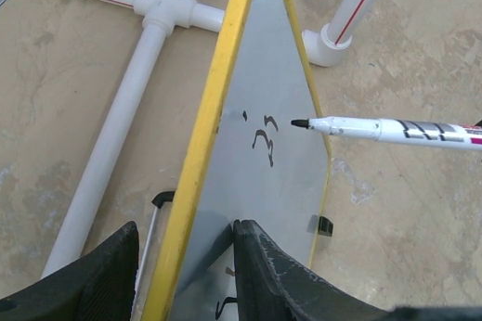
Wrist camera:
Of two statements, 'the marker near <477, 138> is left of the centre' and 'the marker near <477, 138> is right of the centre', which is false, the first or the second?
a: the first
b: the second
Answer: a
If you push the marker near <477, 138> sideways from its left side, as seen from the camera, does it move toward the gripper or away from the gripper?
a: toward the gripper
b: away from the gripper
Answer: b
